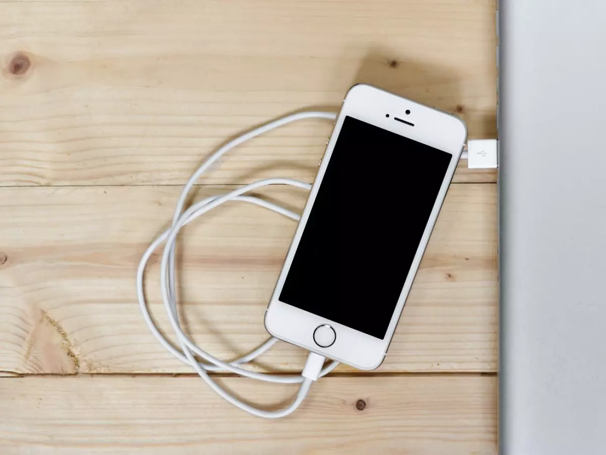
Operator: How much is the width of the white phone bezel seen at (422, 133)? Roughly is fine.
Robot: Approximately 58 mm
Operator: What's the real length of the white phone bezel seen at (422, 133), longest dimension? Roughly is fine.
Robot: Approximately 123 mm
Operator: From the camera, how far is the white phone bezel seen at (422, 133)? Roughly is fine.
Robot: Approximately 343 mm
